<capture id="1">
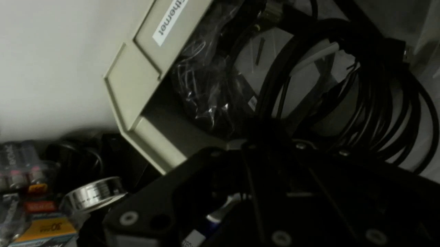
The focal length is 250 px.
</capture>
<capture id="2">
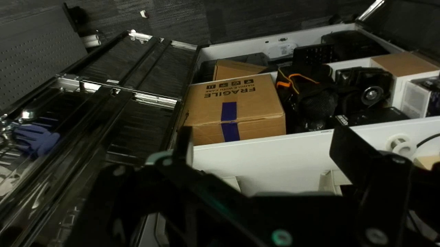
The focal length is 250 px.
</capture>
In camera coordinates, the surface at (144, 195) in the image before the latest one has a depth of 91 mm.
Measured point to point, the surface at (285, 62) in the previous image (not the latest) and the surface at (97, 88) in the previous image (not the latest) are 200 mm apart.
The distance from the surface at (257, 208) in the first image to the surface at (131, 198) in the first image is 45 mm.
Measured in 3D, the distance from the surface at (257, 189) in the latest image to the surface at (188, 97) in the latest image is 412 mm.
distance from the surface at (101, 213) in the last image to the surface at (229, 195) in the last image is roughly 43 mm
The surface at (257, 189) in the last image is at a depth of 774 mm.
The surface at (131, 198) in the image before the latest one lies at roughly 91 mm from the camera.
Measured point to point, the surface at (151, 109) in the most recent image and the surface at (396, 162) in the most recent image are 756 mm apart.
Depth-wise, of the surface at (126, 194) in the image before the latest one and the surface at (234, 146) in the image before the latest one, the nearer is the surface at (234, 146) in the image before the latest one.
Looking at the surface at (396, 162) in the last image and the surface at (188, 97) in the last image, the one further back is the surface at (188, 97) in the last image.
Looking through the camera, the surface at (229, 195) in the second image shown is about 85 mm away.
